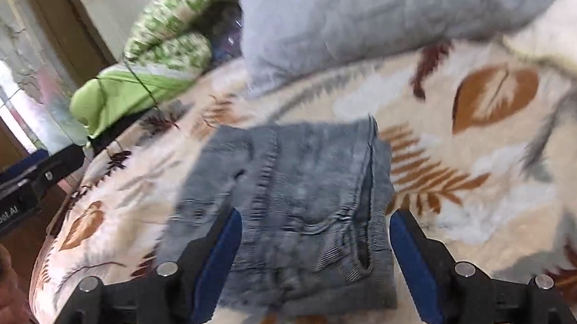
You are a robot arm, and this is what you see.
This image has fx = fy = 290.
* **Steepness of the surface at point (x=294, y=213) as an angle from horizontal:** 3 deg
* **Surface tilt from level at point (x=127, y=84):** 66 deg
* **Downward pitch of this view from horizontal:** 39 deg
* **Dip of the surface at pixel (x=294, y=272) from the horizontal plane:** 49 deg
